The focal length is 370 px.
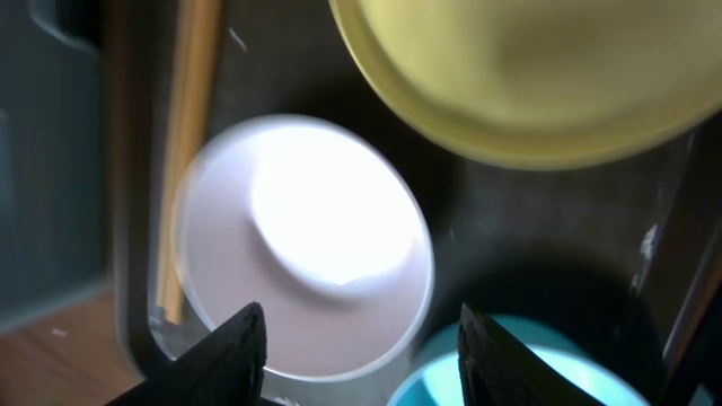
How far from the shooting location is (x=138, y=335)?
247 millimetres

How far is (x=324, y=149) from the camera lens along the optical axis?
0.181 metres

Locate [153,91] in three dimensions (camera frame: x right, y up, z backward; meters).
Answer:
(-0.120, 0.064, -0.214)

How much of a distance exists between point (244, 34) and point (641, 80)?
0.635 ft

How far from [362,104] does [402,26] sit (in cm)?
4.1

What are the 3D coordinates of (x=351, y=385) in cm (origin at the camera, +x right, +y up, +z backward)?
(-0.4, -11.2, -22.3)

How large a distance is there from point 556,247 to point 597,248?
0.018 m

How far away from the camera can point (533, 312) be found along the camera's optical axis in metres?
0.191

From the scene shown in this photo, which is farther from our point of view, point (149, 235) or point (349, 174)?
point (149, 235)

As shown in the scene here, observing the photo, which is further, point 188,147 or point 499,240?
point 188,147

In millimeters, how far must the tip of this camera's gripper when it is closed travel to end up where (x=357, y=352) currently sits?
90

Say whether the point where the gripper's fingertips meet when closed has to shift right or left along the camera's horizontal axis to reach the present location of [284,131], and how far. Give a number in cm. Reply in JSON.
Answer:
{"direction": "left", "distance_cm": 3.1}

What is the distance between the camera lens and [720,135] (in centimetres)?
15.8

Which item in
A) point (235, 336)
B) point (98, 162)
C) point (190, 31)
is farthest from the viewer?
point (98, 162)

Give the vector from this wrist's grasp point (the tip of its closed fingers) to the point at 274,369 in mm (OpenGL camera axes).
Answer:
(-40, -46, -80)

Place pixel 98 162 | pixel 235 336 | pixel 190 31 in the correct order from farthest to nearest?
pixel 98 162 → pixel 190 31 → pixel 235 336

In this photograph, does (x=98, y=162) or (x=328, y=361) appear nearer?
(x=328, y=361)

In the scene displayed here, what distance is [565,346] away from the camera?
0.164 m

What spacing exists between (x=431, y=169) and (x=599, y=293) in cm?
10.4

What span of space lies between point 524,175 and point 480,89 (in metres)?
0.047

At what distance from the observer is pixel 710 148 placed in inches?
6.28

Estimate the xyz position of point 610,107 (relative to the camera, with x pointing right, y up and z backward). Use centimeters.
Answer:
(11.5, 4.3, -16.5)

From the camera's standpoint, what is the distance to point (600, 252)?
0.178m

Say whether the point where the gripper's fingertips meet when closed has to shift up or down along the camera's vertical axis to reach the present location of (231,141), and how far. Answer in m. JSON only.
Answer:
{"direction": "up", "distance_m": 0.061}

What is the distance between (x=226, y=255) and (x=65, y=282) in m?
0.115

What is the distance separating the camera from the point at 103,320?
25.9cm

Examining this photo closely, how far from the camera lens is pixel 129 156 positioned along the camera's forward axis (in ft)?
0.742
